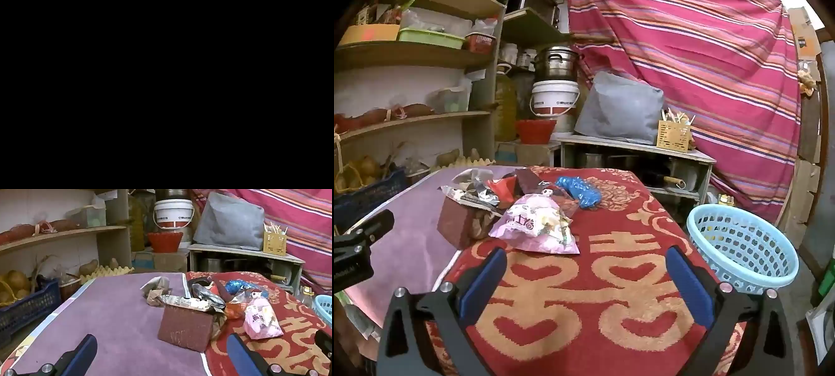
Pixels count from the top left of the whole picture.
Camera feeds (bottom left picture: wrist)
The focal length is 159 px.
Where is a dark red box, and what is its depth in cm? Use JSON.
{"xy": [184, 329], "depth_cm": 24.4}
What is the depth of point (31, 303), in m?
0.402
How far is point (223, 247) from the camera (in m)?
0.930
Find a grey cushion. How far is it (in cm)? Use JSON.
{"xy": [231, 223], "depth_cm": 85.6}
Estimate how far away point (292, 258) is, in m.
0.700
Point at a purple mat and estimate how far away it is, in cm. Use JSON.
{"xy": [120, 358], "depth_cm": 22.1}
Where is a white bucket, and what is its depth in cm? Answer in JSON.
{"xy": [174, 213], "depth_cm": 102.4}
